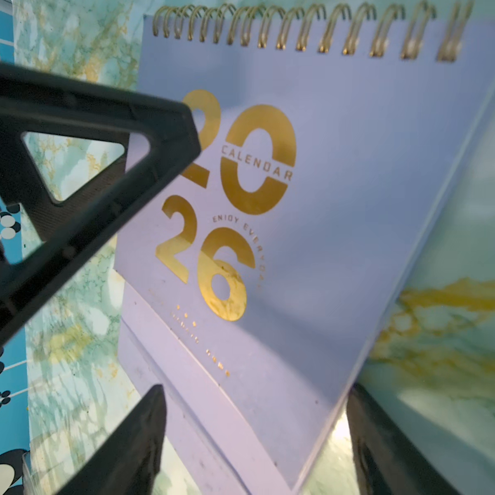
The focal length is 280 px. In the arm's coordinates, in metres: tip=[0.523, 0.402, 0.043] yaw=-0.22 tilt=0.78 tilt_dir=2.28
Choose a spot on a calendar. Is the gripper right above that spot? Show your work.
Calendar: pixel (254, 389)
Where the gripper would land: (280, 377)
Gap right in the picture ≈ -0.014 m
Gap up in the picture ≈ -0.010 m
Picture right, in the arm's axes = (cos(yaw), sin(yaw)) = (cos(-0.22), sin(-0.22)) = (0.976, -0.218)
Picture up, in the arm's axes = (-sin(yaw), cos(yaw)) = (0.218, 0.976)
Move = gap right × picture right + gap up × picture up = -0.014 × (0.976, -0.218) + (-0.010) × (0.218, 0.976) = (-0.016, -0.007) m
New position = tip + move = (0.523, 0.402) + (-0.016, -0.007) = (0.507, 0.395) m
Length of the move = √((-0.016)² + (-0.007)²) = 0.017 m
Lined up (within 0.02 m)? 0.017 < 0.02, so yes
